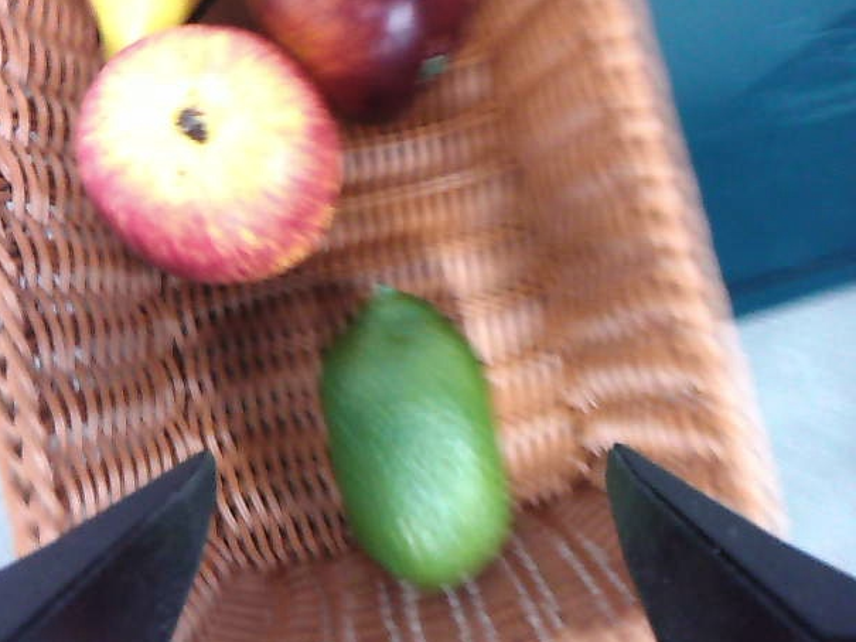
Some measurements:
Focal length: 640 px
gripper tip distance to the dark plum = 12 cm
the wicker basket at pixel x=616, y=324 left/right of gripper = Right
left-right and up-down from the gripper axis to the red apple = Left by 5 cm; up by 5 cm
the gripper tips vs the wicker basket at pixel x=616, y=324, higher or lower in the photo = Lower
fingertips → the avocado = 5 cm
